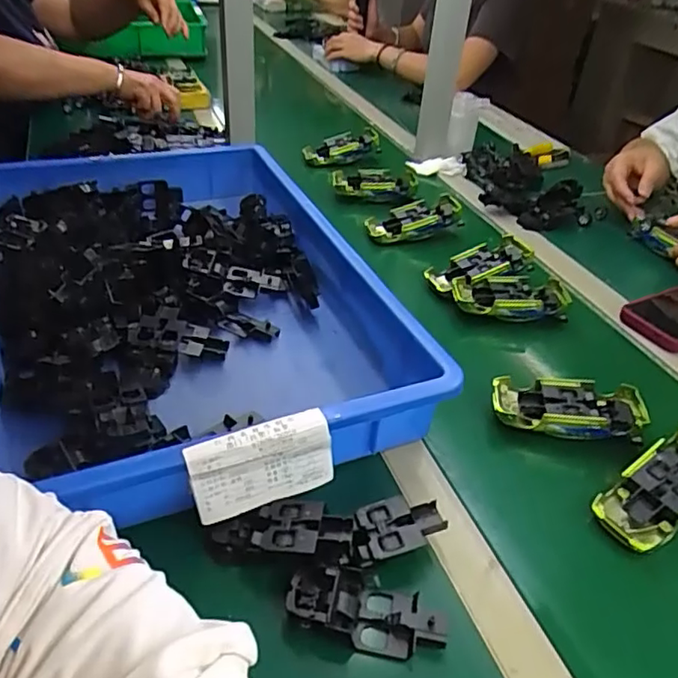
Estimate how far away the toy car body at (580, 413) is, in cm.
54.5
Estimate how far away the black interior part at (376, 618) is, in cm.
38.6
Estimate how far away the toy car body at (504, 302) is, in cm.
69.0
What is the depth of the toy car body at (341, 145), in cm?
102.6
